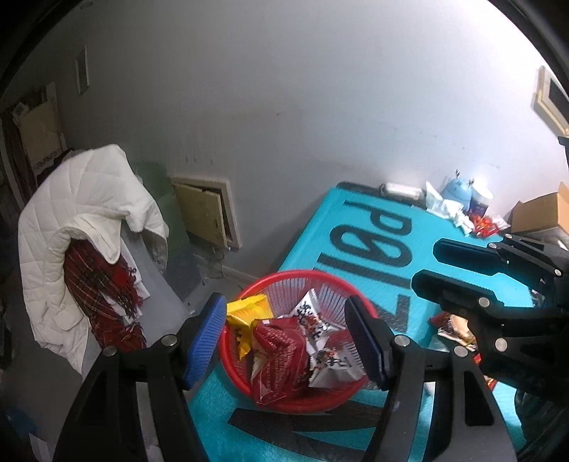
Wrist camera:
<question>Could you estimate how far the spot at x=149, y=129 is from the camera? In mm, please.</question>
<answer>822</answer>
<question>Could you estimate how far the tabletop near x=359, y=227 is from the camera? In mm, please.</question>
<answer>437</answer>
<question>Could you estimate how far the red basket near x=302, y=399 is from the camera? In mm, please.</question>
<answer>166</answer>
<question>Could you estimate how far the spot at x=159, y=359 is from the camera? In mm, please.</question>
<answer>61</answer>
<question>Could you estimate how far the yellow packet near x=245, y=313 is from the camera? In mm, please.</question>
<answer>219</answer>
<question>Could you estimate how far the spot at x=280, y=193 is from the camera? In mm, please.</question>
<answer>769</answer>
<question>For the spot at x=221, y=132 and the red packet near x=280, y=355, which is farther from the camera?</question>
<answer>spot at x=221, y=132</answer>
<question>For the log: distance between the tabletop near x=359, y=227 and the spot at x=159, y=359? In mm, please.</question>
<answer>433</answer>
